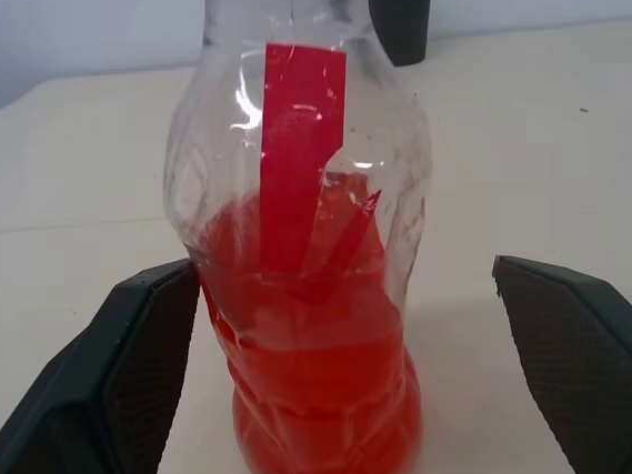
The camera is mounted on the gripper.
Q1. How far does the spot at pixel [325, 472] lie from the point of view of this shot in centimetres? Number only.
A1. 11.2

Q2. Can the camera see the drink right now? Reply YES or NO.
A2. YES

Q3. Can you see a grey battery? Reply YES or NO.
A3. NO

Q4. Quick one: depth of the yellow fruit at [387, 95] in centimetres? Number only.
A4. not visible

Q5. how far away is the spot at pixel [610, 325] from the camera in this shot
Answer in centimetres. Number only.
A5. 6.6

